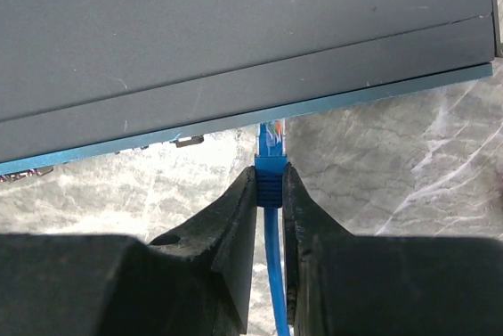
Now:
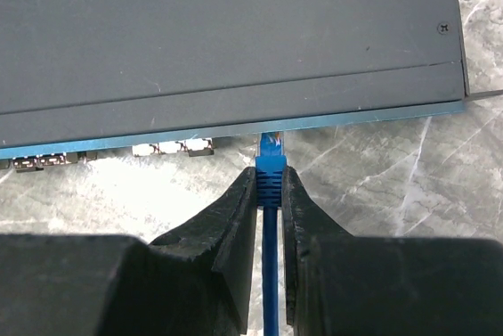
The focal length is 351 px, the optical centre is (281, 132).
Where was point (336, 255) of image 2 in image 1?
on the gripper
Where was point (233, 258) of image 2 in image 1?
on the gripper
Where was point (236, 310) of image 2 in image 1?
on the gripper
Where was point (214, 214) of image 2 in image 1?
on the gripper
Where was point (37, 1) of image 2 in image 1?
out of view
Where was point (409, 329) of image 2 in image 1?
on the gripper
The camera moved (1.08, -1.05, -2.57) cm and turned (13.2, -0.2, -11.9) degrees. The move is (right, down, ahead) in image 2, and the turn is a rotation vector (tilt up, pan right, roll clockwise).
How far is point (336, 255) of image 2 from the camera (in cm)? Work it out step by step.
Same point in image 1: it moves with the camera, so can't triangulate
Depth by eye ≈ 3.2 cm
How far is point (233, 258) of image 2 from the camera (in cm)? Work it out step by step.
Same point in image 1: it moves with the camera, so can't triangulate
Depth by eye ≈ 7.7 cm
